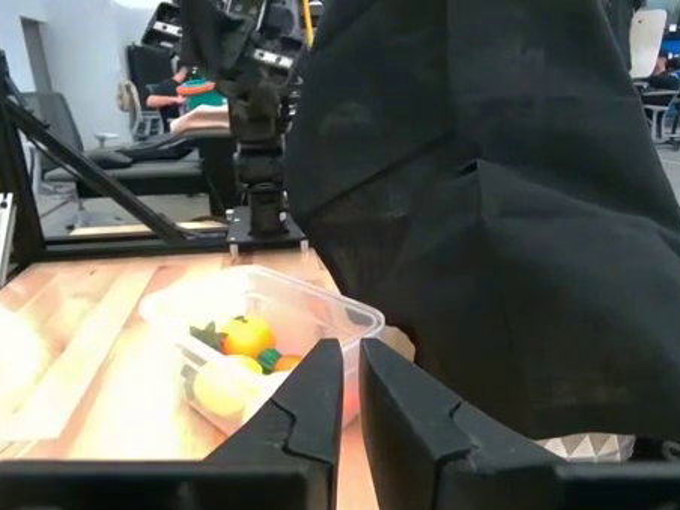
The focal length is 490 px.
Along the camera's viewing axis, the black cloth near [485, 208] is 11.1in out.
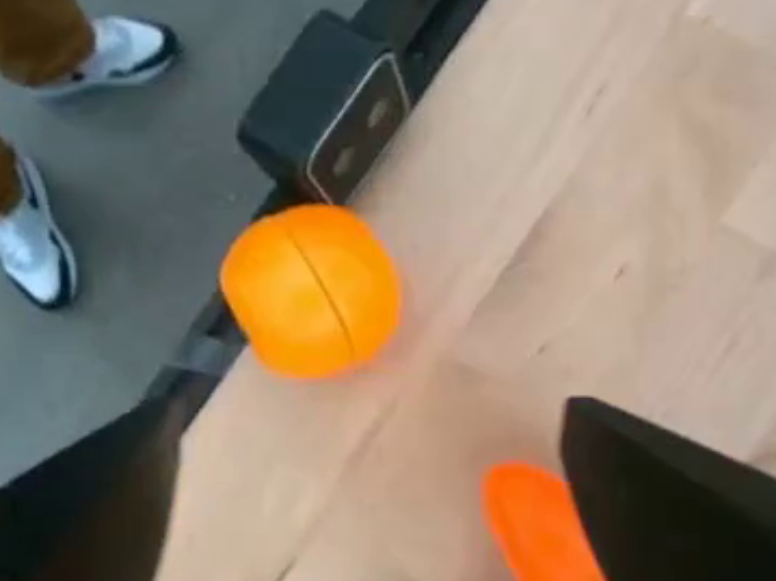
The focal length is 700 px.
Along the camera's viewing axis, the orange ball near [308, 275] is 7.7in out.
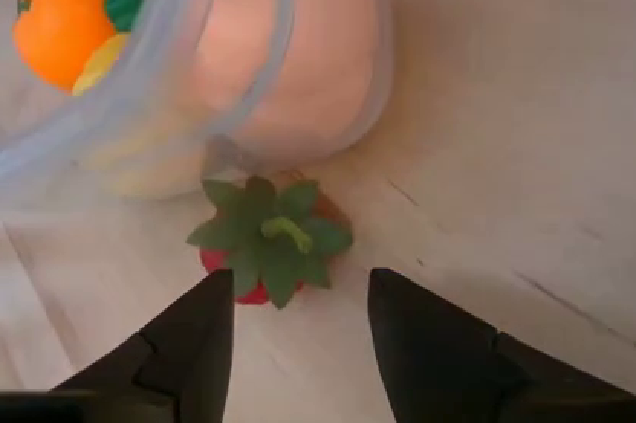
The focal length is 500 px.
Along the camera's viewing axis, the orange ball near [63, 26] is 6.8in out.
